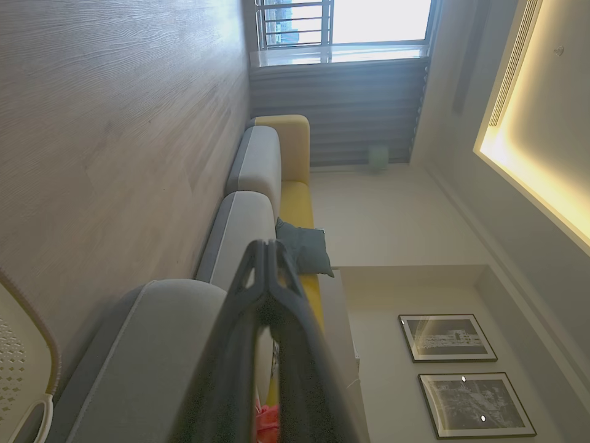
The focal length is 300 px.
[request] Looking at this photo, is pixel 142,170 or pixel 232,224 farther from where the picture was taken? Tell me briefly.
[reply] Pixel 232,224 is farther.
[request] Looking at this photo, is pixel 335,171 or pixel 96,344 farther from where the picture was taken? Tell me briefly.
[reply] Pixel 335,171 is farther.
[request] what is distance between pixel 365,215 and pixel 232,224
Tell me briefly.
[reply] Around 1.92 m.
[request] How much distance separates the camera from pixel 365,215? Tell me briefly.
[reply] The camera is 3.19 m from pixel 365,215.
[request] Could you estimate how far pixel 349,25 is from the camera? Tell me briefly.
[reply] It's 3.18 m away.
[request] what depth is pixel 429,241 at
Tell me briefly.
[reply] Estimated at 2.89 m.
